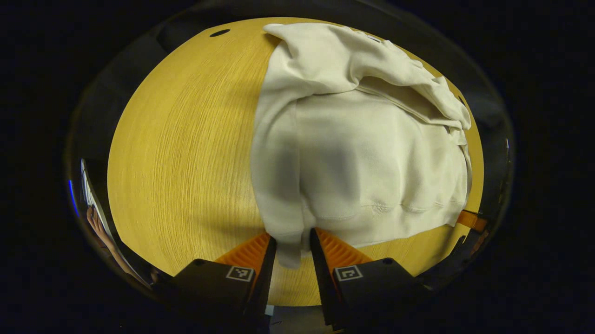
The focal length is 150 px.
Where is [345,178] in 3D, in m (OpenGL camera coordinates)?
(0.057, -0.010, -0.165)

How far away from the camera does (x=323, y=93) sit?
0.534 feet

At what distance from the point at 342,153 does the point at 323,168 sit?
2.9cm

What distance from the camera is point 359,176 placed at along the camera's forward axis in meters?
0.166

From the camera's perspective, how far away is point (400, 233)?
17.2cm

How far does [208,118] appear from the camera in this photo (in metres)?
0.165

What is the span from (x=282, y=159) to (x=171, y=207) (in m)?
0.191

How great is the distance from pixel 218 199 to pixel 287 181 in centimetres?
9.3

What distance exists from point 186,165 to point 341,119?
213 mm

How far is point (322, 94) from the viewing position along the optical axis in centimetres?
16.3

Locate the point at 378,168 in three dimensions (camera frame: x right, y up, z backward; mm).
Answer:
(102, 3, -166)

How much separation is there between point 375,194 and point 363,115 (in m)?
0.114

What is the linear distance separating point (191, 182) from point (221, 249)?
0.114 m

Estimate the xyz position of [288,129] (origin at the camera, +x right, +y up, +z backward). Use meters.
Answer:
(-0.009, 0.052, -0.160)

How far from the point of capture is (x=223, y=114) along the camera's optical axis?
0.166 m

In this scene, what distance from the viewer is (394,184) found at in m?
0.168

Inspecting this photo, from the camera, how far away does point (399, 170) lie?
17.0 cm

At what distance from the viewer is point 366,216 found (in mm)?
167
